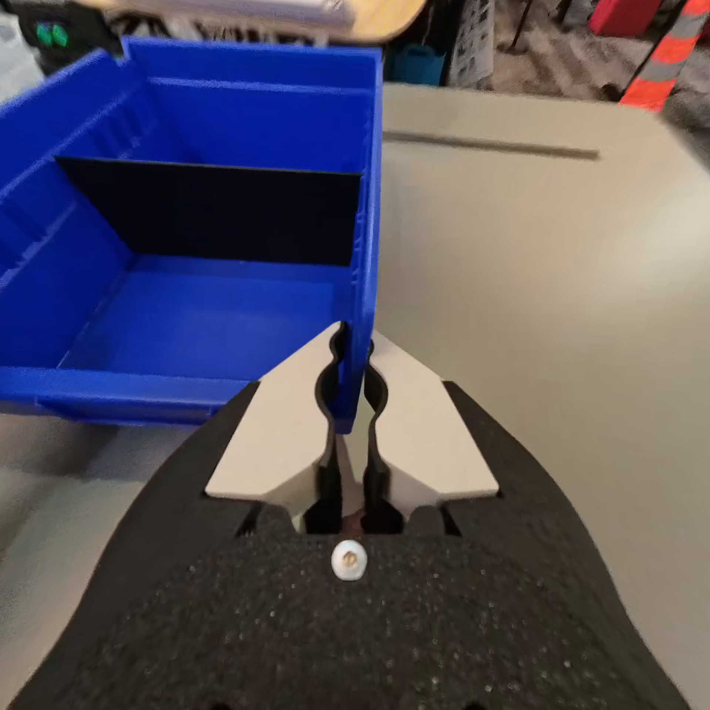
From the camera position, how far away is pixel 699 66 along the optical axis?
247.0cm

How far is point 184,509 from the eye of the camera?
0.06m

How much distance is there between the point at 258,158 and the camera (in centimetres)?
29.4

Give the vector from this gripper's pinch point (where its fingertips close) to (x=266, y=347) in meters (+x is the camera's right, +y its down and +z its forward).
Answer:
(-0.059, 0.010, 0.050)

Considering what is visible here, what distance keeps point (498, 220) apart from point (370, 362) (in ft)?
0.97

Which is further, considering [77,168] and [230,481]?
[77,168]

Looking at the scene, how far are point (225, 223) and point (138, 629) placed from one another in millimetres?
225

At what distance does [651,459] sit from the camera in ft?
0.64

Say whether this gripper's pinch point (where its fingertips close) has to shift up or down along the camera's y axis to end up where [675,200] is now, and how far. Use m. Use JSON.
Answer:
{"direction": "up", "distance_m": 0.164}

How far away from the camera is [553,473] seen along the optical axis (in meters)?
0.19

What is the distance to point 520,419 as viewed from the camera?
0.678 feet

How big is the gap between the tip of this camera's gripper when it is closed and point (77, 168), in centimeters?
20.1

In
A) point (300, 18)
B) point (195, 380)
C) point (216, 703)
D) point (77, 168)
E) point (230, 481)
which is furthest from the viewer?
point (300, 18)

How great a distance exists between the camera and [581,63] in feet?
7.90

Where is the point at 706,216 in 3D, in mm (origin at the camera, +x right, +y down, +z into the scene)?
(391, -154, 332)

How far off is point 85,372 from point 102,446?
0.293ft

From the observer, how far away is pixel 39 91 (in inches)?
6.93

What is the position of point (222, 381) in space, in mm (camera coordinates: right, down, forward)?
(-57, 11, 127)

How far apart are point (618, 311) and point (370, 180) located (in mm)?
255

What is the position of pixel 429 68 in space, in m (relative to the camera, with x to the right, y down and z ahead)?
(0.417, -1.614, 1.677)

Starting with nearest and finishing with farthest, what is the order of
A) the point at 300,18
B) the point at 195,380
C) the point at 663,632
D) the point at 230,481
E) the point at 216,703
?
the point at 216,703 < the point at 230,481 < the point at 195,380 < the point at 663,632 < the point at 300,18

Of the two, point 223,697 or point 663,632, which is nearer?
point 223,697

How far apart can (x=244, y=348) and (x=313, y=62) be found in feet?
0.77

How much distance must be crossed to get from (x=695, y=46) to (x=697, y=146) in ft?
6.89

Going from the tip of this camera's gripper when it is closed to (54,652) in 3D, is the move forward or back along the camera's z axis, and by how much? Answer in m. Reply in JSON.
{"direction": "back", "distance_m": 0.109}

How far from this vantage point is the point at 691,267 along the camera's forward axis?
29.0 cm

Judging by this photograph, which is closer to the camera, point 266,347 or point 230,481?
point 230,481
